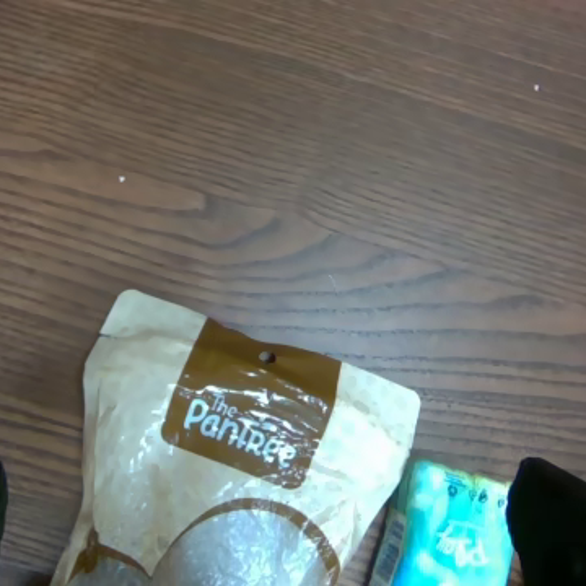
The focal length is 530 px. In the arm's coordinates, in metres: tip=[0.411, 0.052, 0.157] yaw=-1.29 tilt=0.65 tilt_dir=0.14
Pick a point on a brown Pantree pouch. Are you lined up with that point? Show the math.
Brown Pantree pouch: at (248, 437)
Where the gripper would land if it went straight down: (217, 429)
Offset right in the picture ≈ 0.014 m
Offset up in the picture ≈ -0.003 m
Picture right, in the arm's axes = (cos(yaw), sin(yaw)) = (cos(-1.29), sin(-1.29)) = (0.277, -0.961)
Picture up, in the arm's axes = (-sin(yaw), cos(yaw)) = (0.961, 0.277)
Move = offset right × picture right + offset up × picture up = 0.014 × (0.277, -0.961) + (-0.003) × (0.961, 0.277) = (0.001, -0.014) m
New position = tip + move = (0.411, 0.052) + (0.001, -0.014) = (0.412, 0.038) m
Length of the move = √(0.001² + (-0.014)²) = 0.014 m
Lined up (within 0.02 m)? 0.014 < 0.02, so yes
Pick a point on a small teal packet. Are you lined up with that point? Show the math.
Small teal packet: at (448, 547)
Where the gripper would land if it went straight down: (217, 429)
Offset right in the picture ≈ 0.102 m
Offset up in the picture ≈ -0.051 m
Picture right, in the arm's axes = (cos(yaw), sin(yaw)) = (cos(-1.29), sin(-1.29)) = (0.277, -0.961)
Picture up, in the arm's axes = (-sin(yaw), cos(yaw)) = (0.961, 0.277)
Move = offset right × picture right + offset up × picture up = 0.102 × (0.277, -0.961) + (-0.051) × (0.961, 0.277) = (-0.021, -0.112) m
New position = tip + move = (0.411, 0.052) + (-0.021, -0.112) = (0.390, -0.060) m
Length of the move = √((-0.021)² + (-0.112)²) = 0.114 m
Lined up (within 0.02 m)? 0.114 ≥ 0.02, so no
